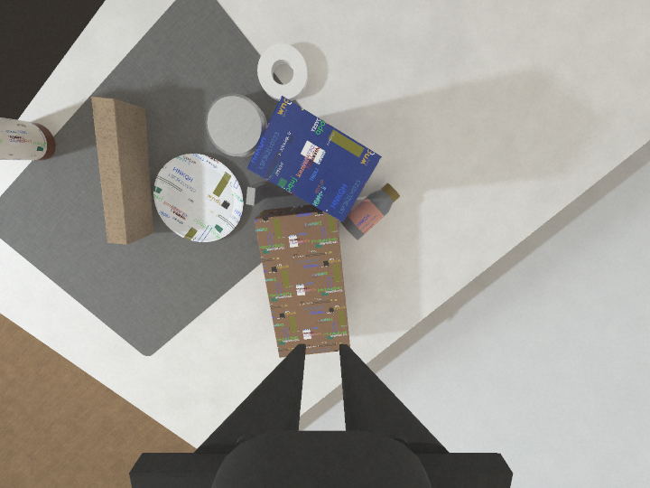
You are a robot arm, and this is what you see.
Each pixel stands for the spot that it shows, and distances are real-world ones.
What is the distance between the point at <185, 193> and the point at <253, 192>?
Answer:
approximately 15 cm
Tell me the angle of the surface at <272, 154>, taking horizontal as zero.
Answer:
approximately 0 deg
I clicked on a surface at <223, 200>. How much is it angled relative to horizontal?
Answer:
approximately 0 deg
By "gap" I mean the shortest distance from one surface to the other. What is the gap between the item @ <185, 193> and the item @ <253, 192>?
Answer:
approximately 2 cm
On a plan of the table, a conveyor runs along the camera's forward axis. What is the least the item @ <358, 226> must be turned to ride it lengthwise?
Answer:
approximately 51 deg
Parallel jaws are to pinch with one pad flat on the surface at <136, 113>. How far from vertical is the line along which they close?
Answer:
approximately 90 deg
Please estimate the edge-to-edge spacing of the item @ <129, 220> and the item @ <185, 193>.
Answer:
approximately 1 cm
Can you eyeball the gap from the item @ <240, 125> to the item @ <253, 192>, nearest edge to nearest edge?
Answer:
approximately 4 cm
